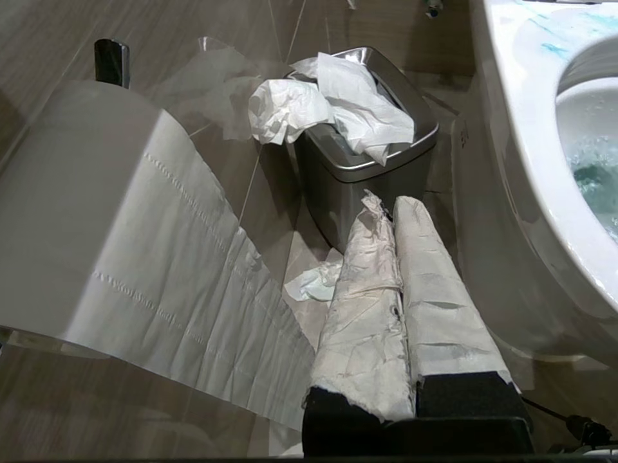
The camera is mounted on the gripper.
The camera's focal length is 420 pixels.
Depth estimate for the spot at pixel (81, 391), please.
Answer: around 27.9 centimeters
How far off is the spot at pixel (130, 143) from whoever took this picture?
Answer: around 17.5 centimeters
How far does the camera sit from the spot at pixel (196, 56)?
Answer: around 39.3 centimeters
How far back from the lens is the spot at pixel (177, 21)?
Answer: around 35.5 centimeters
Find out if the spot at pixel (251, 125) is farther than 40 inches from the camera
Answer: no
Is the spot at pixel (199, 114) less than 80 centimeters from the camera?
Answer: yes
